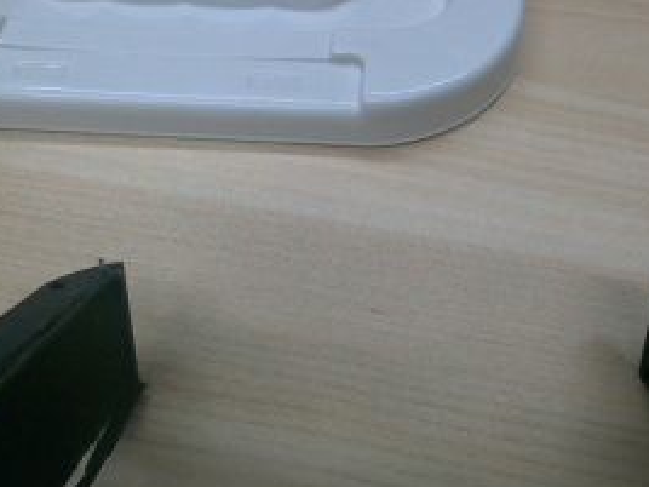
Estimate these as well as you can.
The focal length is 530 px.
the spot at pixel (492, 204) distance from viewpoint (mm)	113
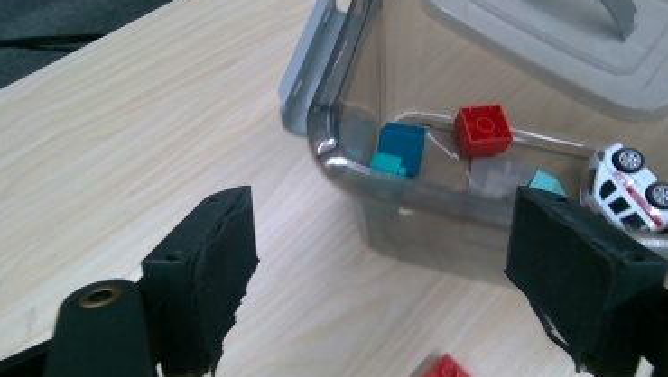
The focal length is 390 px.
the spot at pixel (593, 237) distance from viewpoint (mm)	72
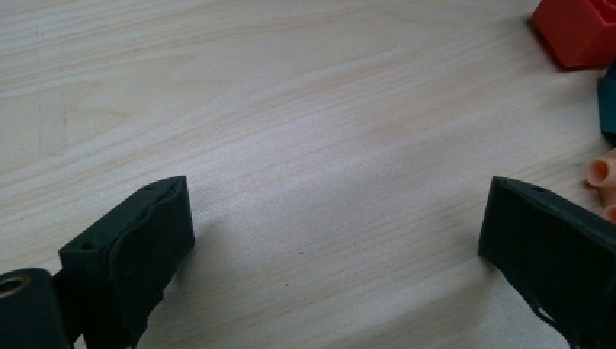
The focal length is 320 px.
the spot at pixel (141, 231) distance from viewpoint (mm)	66
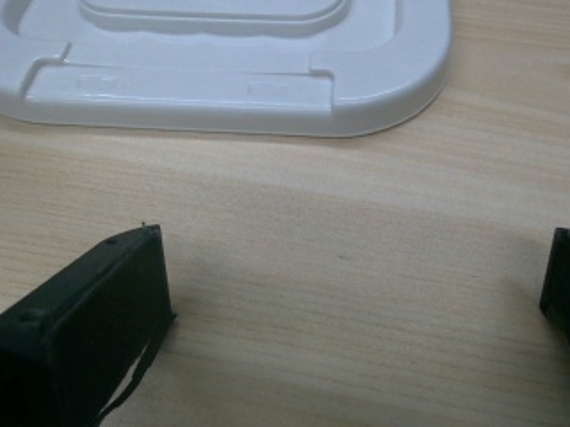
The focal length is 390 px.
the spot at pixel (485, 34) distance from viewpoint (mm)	137
